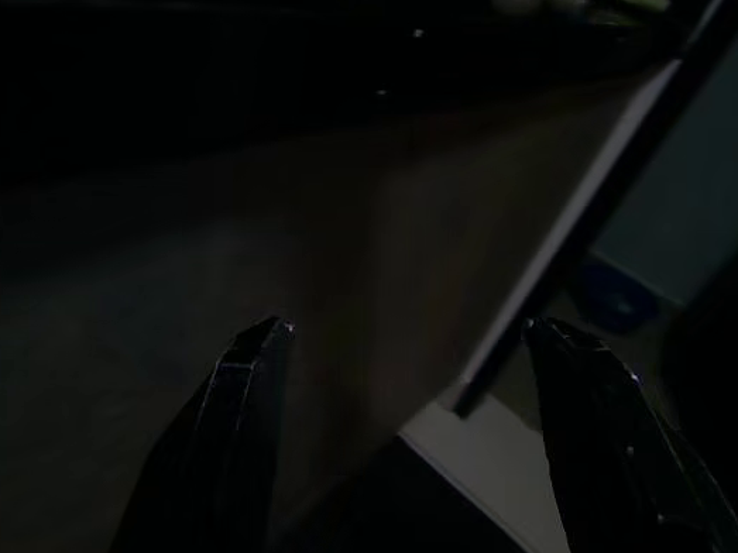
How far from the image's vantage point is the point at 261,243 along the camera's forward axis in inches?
12.10

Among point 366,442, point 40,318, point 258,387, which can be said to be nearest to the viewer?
point 258,387

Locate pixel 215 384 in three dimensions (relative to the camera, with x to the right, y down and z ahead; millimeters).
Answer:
(-24, 17, 89)

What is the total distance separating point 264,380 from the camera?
0.305 ft

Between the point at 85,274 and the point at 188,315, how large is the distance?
7.5 cm

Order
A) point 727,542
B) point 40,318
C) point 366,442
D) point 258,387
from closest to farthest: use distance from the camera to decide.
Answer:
point 727,542 < point 258,387 < point 40,318 < point 366,442

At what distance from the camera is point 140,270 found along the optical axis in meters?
0.248

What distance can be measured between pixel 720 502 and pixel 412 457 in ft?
3.382

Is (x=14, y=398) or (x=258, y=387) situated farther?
(x=14, y=398)

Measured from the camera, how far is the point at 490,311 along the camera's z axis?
0.973 meters

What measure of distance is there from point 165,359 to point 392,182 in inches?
7.34

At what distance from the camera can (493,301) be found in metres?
0.942

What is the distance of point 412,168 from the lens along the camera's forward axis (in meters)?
0.402

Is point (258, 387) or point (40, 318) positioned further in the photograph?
point (40, 318)

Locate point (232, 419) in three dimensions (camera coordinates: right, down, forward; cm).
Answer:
(-1.9, 2.0, 8.1)

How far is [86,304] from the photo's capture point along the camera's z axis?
0.775ft

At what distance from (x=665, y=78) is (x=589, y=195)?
20.7 cm

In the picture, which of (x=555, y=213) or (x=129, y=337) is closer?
(x=129, y=337)

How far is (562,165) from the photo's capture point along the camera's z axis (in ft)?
2.487

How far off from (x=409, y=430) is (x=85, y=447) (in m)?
0.848

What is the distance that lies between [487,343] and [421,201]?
71.1 centimetres

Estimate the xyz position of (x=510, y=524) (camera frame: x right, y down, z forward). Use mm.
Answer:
(246, 430, 997)

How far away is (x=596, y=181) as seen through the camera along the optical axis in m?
0.939
